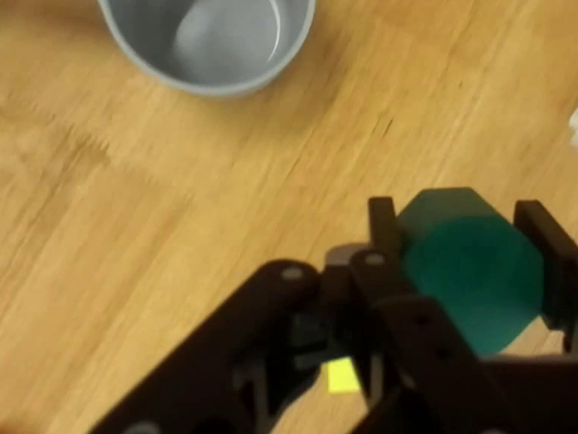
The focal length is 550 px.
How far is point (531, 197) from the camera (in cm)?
30.9
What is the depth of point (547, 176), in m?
0.311
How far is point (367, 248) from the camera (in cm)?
13.3
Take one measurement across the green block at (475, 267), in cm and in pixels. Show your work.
Physical size ~ 4.9 cm
Endpoints: (413, 199), (527, 324)
Apparent size = sqrt((527 - 413)**2 + (324 - 199)**2) = 169 px
